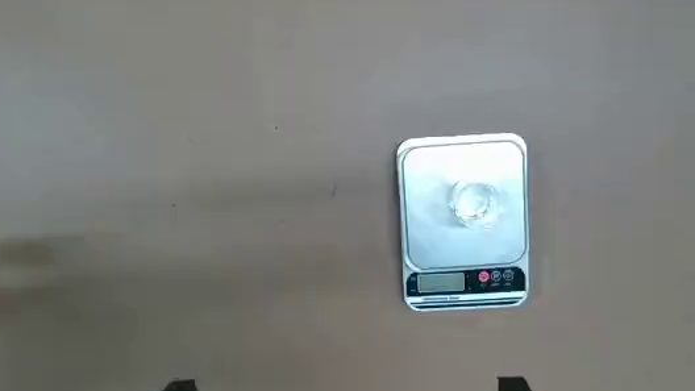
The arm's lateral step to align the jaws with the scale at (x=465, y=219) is 10 centimetres right.
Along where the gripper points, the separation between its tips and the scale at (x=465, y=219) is 42 centimetres.
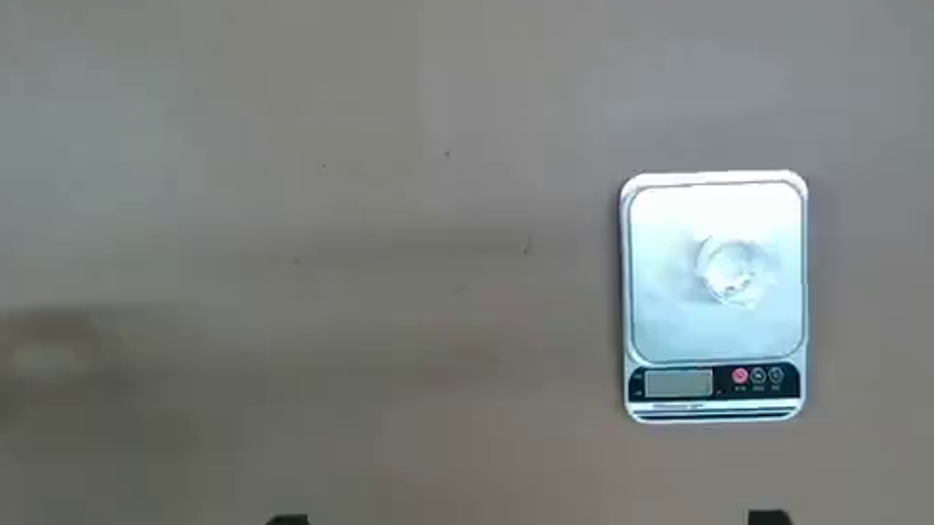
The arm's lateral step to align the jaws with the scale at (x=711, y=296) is 11 centimetres right.
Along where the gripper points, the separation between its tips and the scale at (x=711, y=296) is 42 centimetres.
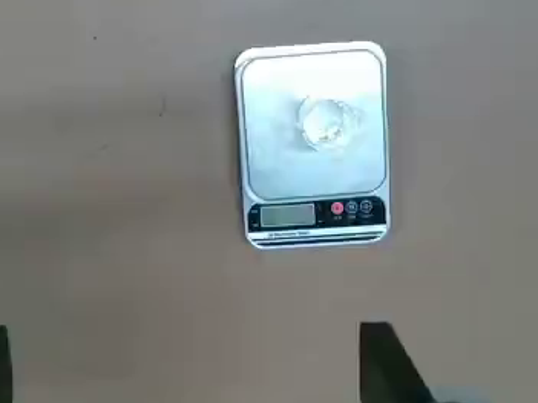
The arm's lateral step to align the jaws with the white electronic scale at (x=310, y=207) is 9 centimetres right.
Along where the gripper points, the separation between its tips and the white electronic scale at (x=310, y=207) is 43 centimetres.
